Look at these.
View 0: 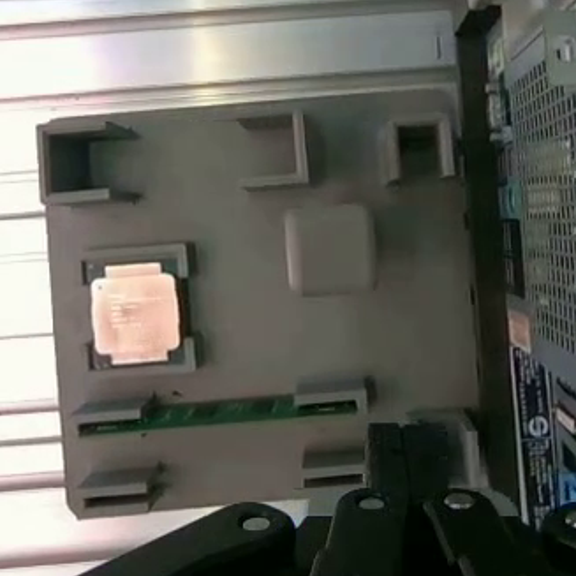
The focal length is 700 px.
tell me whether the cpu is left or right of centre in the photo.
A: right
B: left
B: left
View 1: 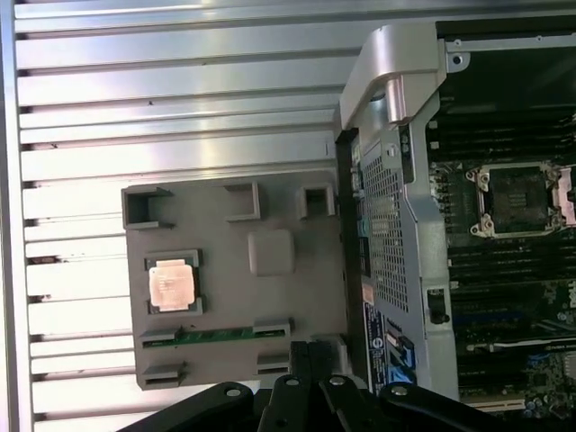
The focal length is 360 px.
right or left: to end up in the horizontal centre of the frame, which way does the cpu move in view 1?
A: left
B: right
B: right
